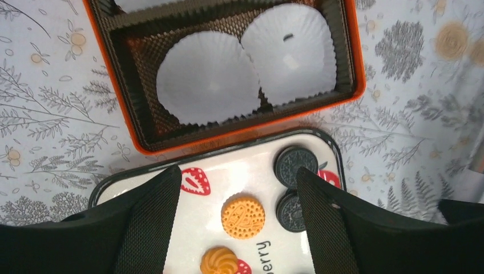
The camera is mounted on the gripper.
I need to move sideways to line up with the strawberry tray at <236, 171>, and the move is 0.006 m to the left.
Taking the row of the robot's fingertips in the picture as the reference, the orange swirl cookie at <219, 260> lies below it.
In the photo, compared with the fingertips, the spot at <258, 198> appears lower.
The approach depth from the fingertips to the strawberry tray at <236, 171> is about 0.063 m.
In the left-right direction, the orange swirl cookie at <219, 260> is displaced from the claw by 0.024 m to the left.
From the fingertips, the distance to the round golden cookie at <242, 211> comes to 0.127 m.
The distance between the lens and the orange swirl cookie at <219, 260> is 0.271 m.
